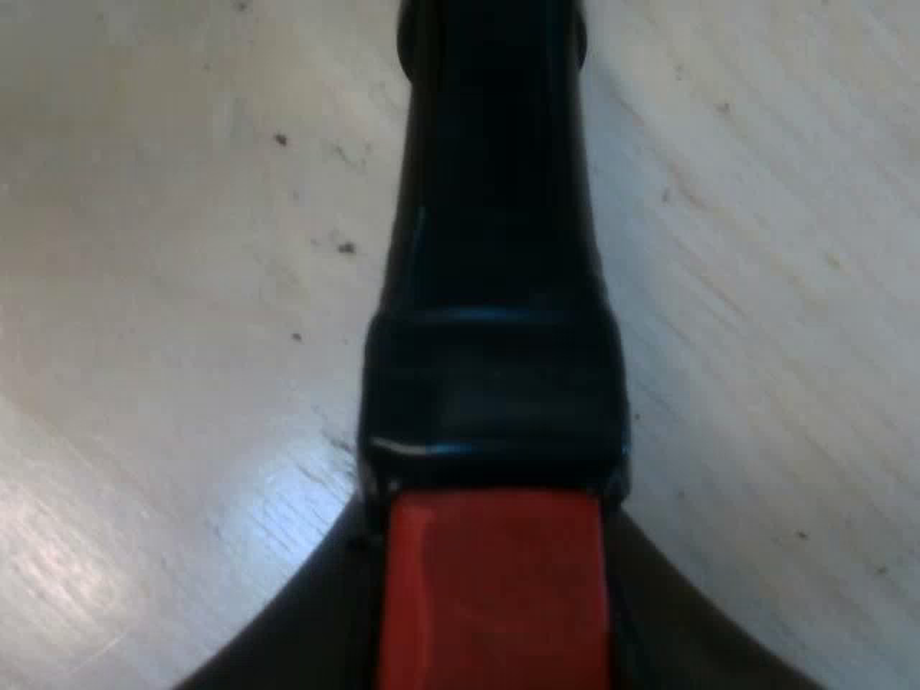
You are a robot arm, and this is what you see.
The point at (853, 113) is zero centimetres above the table.
